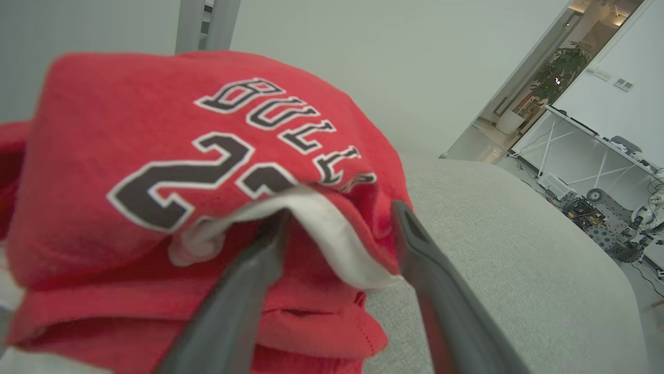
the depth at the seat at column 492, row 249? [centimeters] That's 32.0 centimeters.
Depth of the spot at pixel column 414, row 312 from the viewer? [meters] Roughly 0.189 meters.
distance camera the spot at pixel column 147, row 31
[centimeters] Estimated at 36.6 centimeters.
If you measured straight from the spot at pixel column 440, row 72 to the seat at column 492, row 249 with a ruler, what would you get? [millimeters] I get 564 millimeters.
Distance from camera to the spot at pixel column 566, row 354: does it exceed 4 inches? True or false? true
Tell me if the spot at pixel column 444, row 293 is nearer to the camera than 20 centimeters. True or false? true
